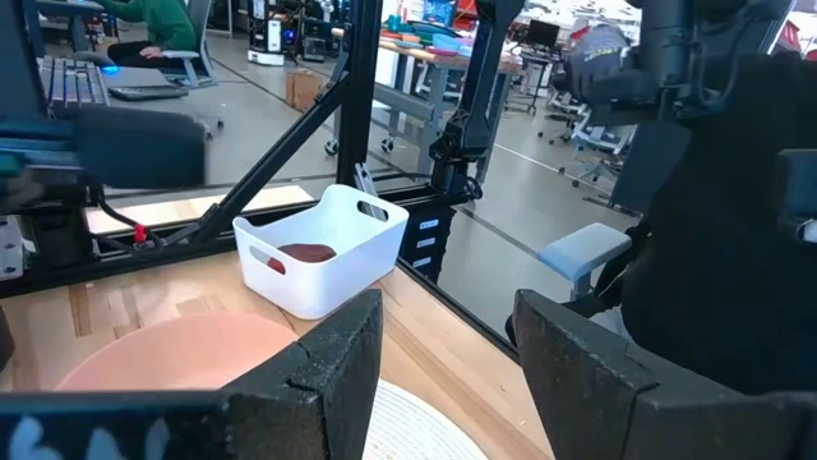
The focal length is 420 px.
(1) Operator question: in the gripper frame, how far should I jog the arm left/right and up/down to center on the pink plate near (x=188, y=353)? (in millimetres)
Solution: Left by 200 millimetres, then down by 158 millimetres.
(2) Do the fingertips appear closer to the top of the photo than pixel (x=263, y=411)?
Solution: Yes.
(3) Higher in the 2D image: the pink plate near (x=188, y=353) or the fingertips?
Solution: The fingertips.
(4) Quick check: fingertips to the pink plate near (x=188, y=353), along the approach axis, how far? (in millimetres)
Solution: About 195 millimetres.
